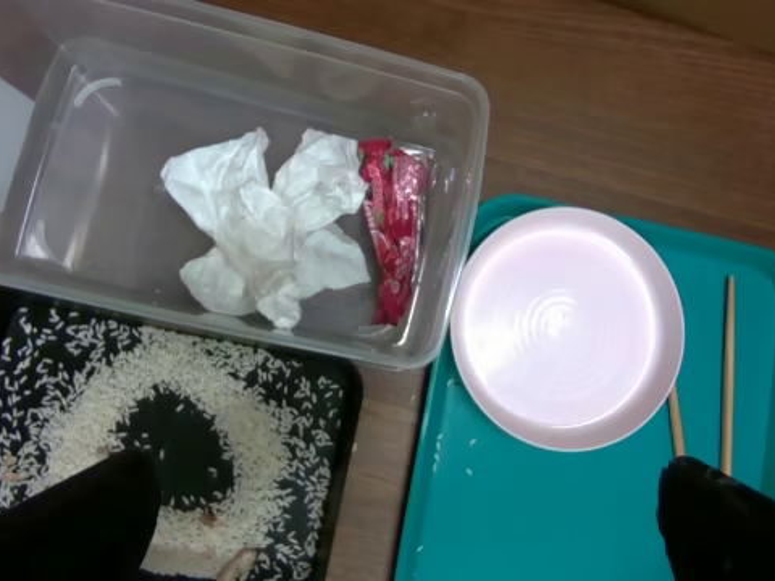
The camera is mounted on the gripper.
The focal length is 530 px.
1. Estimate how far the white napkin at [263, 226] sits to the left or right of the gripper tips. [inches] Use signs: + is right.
-4.0
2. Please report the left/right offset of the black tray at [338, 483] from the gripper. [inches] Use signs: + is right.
-2.1
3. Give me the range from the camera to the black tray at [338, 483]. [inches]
15.2
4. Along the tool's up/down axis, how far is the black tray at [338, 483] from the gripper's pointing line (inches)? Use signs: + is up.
-8.8
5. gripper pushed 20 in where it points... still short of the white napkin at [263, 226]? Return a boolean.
False
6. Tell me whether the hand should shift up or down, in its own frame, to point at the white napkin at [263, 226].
down
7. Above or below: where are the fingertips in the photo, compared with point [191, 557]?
Above
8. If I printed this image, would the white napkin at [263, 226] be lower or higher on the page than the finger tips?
Higher
